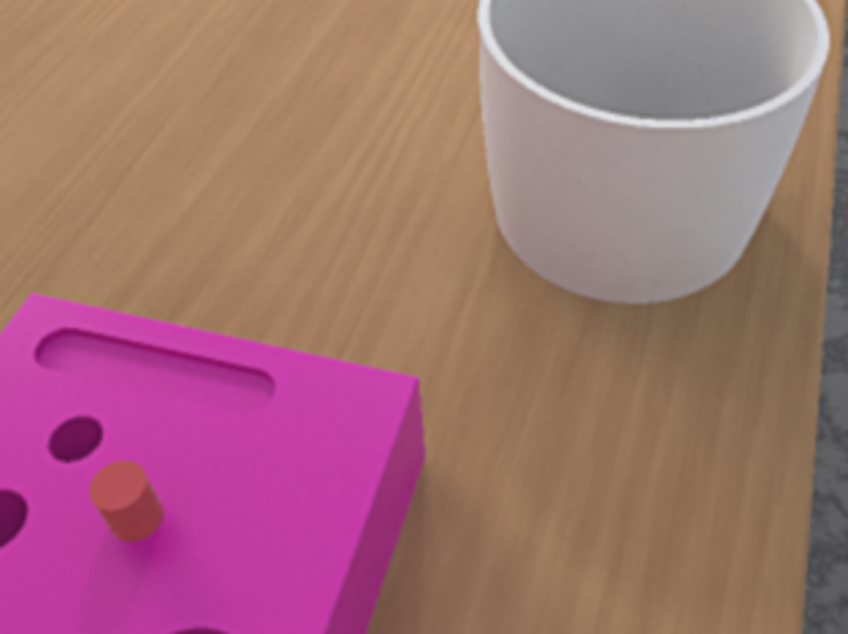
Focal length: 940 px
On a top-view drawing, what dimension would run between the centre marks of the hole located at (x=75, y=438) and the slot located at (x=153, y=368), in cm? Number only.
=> 2.5
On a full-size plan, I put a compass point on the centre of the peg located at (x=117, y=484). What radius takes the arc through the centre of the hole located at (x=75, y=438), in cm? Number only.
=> 2.9
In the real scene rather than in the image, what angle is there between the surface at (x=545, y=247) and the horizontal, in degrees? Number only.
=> 83
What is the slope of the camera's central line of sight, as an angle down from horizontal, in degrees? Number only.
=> 52
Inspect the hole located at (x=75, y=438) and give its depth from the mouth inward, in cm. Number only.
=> 1.2
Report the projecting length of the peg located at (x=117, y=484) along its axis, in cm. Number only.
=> 1.6
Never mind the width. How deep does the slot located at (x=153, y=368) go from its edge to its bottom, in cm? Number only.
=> 0.4
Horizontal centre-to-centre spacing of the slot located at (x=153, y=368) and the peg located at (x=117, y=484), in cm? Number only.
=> 4.2
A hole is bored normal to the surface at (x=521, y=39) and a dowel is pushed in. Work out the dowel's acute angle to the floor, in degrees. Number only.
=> 3
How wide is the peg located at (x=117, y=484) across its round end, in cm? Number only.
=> 1.2
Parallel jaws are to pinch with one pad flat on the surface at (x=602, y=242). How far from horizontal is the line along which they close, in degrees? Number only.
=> 5
